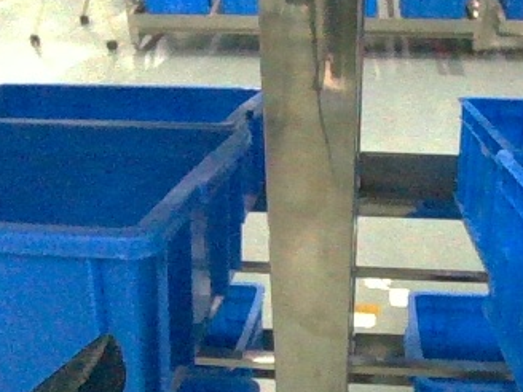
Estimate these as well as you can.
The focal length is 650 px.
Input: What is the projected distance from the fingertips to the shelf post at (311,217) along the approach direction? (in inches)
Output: 6.5 in
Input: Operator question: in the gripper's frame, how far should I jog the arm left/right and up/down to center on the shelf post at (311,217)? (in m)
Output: left by 0.019 m; down by 0.072 m
